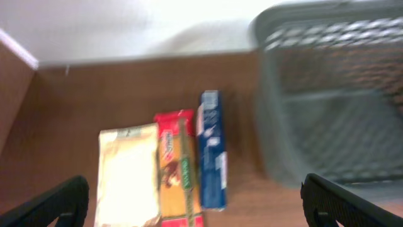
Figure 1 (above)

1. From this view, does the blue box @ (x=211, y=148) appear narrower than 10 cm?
yes
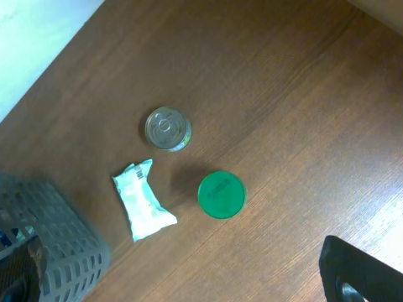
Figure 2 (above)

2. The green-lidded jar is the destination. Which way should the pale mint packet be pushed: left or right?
right
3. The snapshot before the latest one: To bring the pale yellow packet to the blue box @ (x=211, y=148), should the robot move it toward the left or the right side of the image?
right
